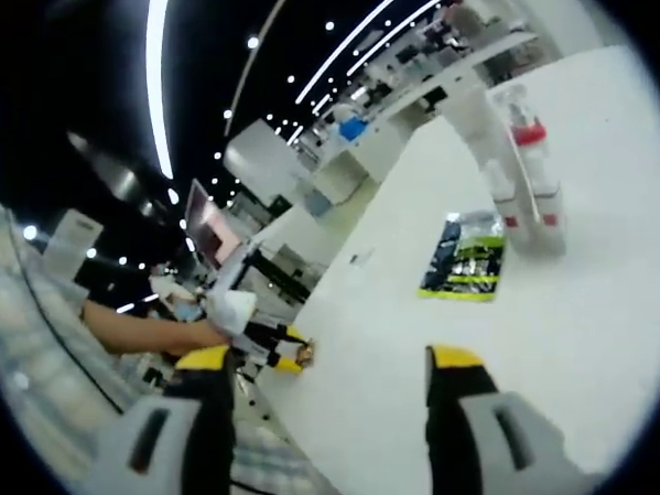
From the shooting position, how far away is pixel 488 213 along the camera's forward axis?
28.5 cm

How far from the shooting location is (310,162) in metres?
3.83

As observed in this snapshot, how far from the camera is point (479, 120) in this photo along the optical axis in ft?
0.52

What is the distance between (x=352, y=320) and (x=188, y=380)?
333 mm

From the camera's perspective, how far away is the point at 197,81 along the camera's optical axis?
82.13 inches

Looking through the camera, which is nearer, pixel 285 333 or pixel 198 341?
pixel 198 341

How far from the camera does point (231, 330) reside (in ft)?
1.07

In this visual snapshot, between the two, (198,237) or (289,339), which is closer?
(289,339)

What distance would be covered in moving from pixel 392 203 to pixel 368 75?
18.374 feet

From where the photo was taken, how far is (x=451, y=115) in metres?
0.18

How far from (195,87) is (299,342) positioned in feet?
11.24

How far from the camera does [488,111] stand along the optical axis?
5.76 inches

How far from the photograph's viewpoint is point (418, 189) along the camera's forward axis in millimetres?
525

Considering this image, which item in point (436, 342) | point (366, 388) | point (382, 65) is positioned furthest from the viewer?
point (382, 65)

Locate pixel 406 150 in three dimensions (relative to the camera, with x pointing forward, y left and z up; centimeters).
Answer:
(82.9, -30.3, 38.7)

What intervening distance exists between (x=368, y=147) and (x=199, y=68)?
2463 mm

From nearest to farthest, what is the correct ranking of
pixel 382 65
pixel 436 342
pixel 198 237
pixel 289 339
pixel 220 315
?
1. pixel 436 342
2. pixel 220 315
3. pixel 289 339
4. pixel 198 237
5. pixel 382 65

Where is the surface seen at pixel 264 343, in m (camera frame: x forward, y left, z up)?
(0.378, 0.117, -0.172)

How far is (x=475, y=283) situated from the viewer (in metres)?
0.24

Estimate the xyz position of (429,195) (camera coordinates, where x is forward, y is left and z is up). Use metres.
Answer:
(0.466, -0.218, 0.114)

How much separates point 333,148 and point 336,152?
0.15 meters

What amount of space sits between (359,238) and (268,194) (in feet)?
14.25
